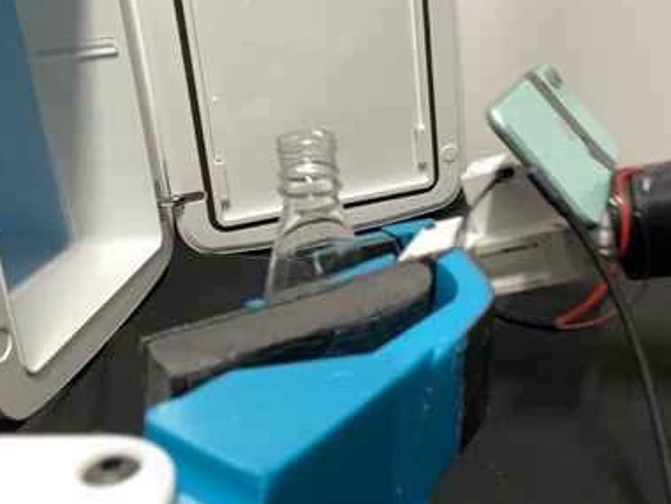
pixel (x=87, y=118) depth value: 24.7 inches
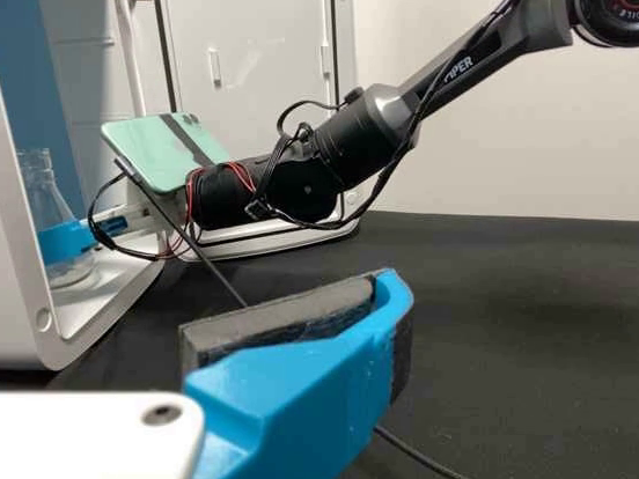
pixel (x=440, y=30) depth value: 29.1 inches
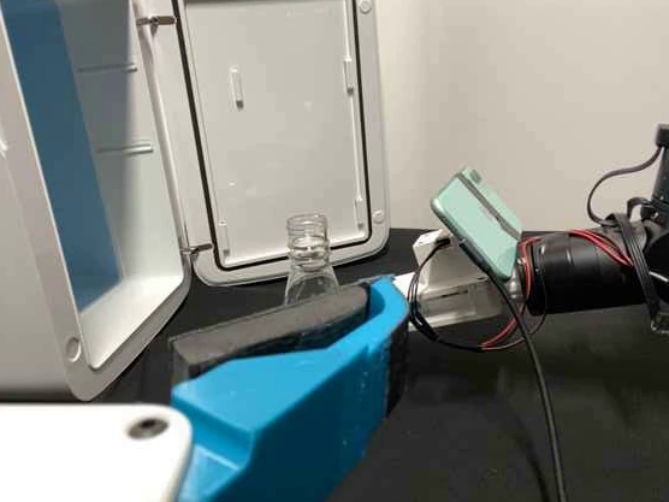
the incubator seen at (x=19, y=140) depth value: 14.6 inches
